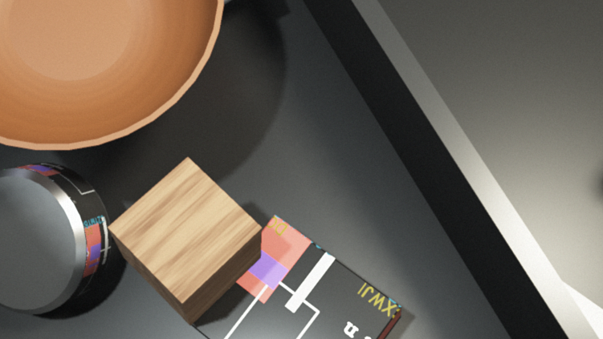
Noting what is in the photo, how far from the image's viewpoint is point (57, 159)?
51.9 centimetres

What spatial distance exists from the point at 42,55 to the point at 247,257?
0.16m

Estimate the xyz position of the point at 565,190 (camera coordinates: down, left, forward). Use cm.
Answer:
(1.2, -15.6, 48.2)

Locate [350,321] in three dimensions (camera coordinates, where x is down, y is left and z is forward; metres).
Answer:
(0.079, -0.025, 0.421)

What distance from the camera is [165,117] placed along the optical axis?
1.706 ft

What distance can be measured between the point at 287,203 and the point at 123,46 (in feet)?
0.44

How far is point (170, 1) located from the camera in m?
0.45

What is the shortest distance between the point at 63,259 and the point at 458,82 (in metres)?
0.26

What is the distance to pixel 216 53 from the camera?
1.740 ft

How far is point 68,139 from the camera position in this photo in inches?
15.99

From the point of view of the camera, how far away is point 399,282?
47.0 centimetres

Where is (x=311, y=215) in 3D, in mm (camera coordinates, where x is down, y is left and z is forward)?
(28, -6, 489)

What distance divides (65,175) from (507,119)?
0.27 metres

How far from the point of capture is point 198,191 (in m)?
0.39

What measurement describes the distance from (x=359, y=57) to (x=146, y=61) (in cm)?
11.9

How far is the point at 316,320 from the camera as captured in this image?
42.3 centimetres

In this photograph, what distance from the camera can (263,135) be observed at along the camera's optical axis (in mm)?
509
